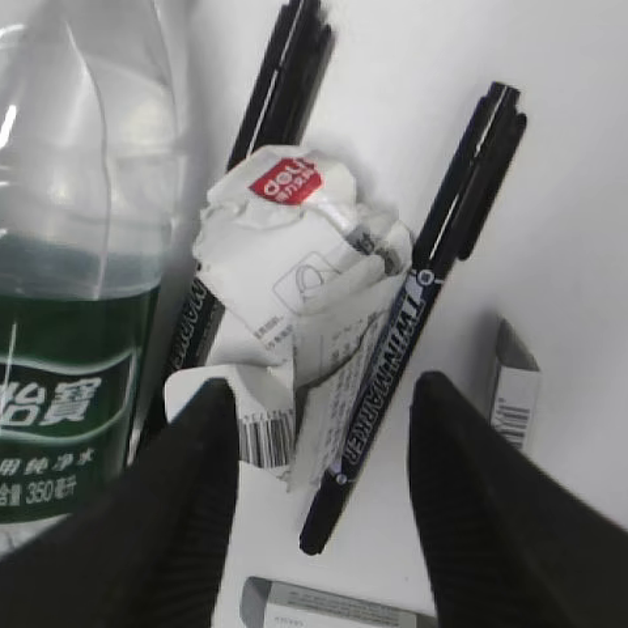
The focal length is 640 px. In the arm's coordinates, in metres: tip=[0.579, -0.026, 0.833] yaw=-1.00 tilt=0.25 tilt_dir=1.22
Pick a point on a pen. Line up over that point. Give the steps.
Pen: pixel (428, 287)
Going straight down, the gripper lands at: (337, 378)
Error right in the image ≈ 0.020 m
Error up in the image ≈ 0.017 m
Image right, in the arm's axes = (cos(yaw), sin(yaw)) = (cos(-1.00), sin(-1.00)) = (0.540, -0.841)
Image up, in the arm's axes = (-sin(yaw), cos(yaw)) = (0.841, 0.540)
Move = error right * image right + error up * image up = 0.020 * (0.540, -0.841) + 0.017 * (0.841, 0.540) = (0.025, -0.008) m
Goal = tip + move = (0.579, -0.026) + (0.025, -0.008) = (0.604, -0.034) m
Distance to move = sqrt(0.025^2 + (-0.008)^2) = 0.026 m
Lined up before the move (within 0.02 m)? 0.026 >= 0.02, so no
